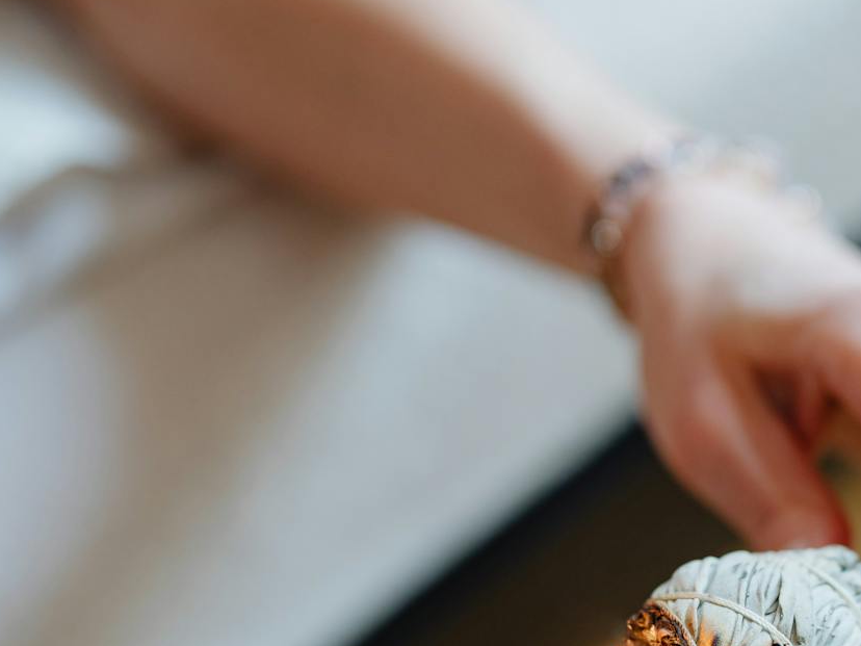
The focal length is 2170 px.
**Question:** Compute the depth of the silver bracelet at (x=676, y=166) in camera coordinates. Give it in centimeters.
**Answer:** 49.9 centimeters

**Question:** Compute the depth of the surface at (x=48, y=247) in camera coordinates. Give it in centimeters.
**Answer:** 47.4 centimeters

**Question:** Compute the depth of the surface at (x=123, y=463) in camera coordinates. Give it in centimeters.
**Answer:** 48.3 centimeters

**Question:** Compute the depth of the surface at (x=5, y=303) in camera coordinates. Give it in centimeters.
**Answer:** 47.2 centimeters

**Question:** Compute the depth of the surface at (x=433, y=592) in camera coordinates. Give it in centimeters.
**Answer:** 55.5 centimeters

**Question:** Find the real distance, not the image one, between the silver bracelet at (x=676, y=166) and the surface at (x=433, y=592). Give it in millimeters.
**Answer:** 129 millimeters

